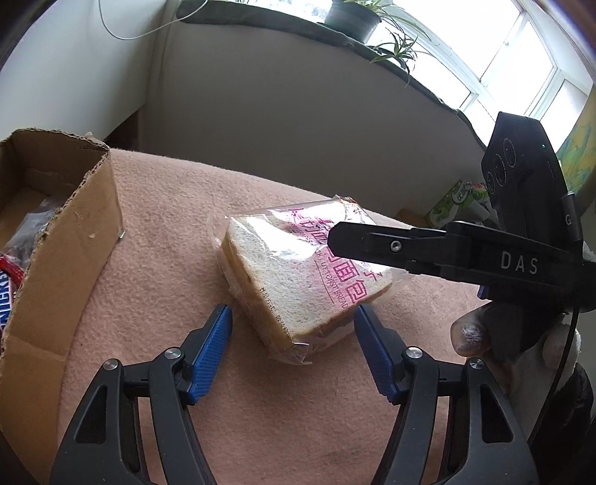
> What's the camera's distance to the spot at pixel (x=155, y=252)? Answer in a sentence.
The depth is 0.129 m.
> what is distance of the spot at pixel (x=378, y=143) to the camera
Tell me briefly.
Looks like 0.610 m.
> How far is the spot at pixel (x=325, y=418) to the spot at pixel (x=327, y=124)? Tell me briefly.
Somewhere around 0.637 m.
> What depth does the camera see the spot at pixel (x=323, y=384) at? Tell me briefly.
0.124 m.
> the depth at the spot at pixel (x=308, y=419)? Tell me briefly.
0.107 m from the camera.
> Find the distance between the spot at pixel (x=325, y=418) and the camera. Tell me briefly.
Roughly 0.110 m.
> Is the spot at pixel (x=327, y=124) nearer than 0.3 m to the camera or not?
no
